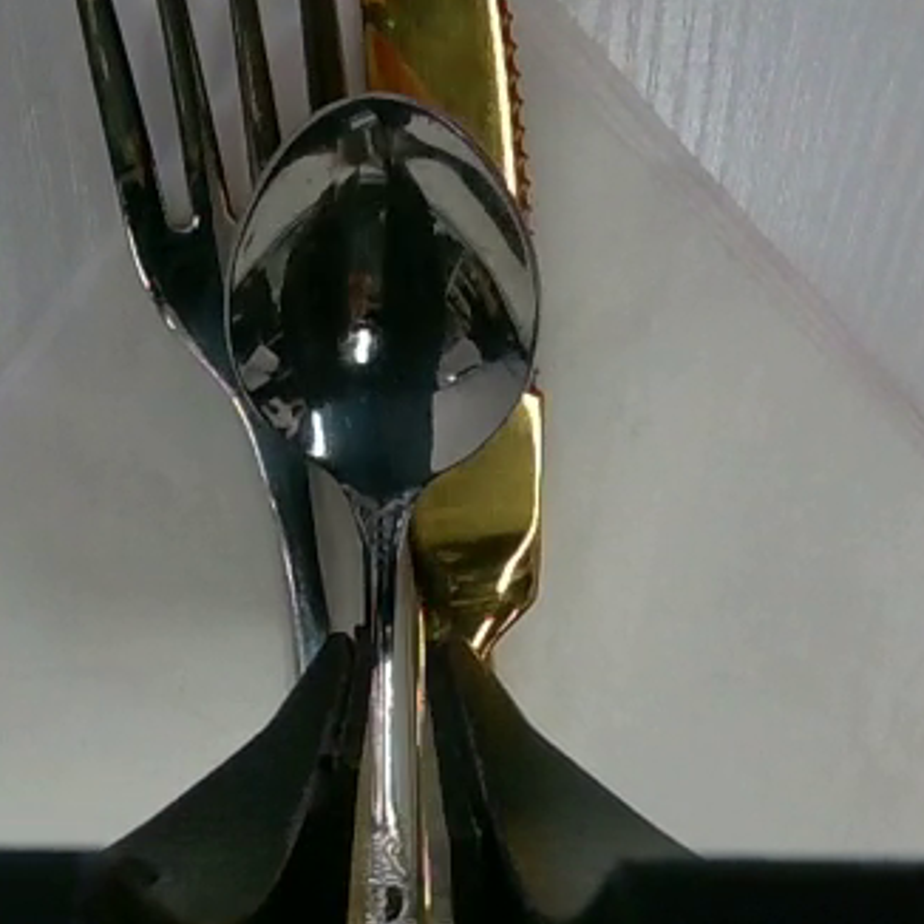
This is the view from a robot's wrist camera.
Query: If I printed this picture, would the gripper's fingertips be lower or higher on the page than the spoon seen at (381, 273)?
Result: lower
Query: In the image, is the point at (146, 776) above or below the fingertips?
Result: below
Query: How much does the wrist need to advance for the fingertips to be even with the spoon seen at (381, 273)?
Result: 10 mm
